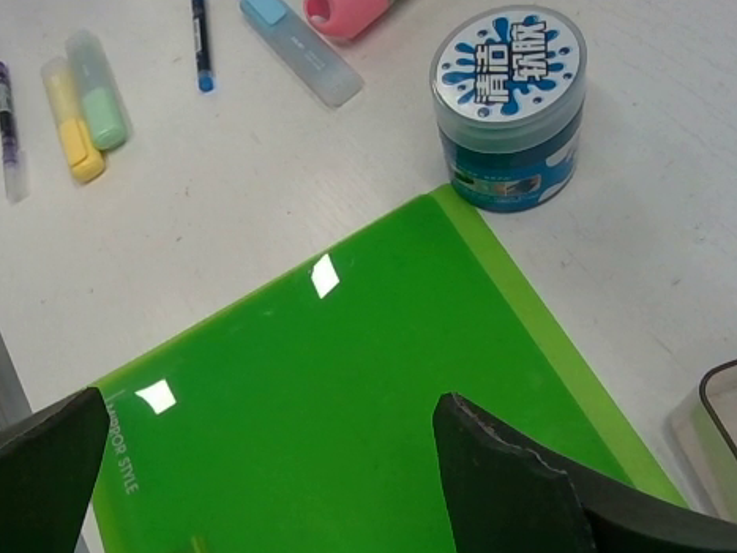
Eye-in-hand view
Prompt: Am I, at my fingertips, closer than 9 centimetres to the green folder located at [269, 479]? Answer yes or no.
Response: No.

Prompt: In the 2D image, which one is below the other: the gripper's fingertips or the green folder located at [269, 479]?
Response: The green folder located at [269, 479].

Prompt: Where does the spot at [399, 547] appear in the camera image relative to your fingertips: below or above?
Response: Below.

